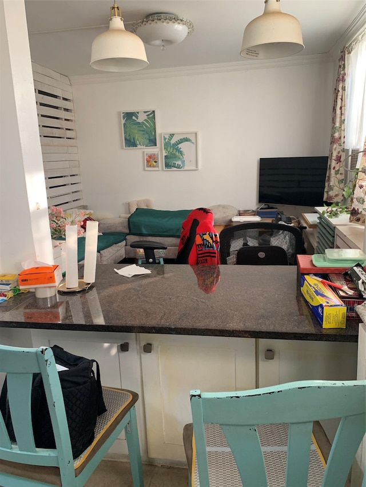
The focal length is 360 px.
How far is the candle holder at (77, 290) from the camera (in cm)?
160.4
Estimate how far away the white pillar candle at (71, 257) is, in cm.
159.7
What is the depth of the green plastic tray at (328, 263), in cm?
136.6
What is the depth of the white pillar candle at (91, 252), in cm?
161.9
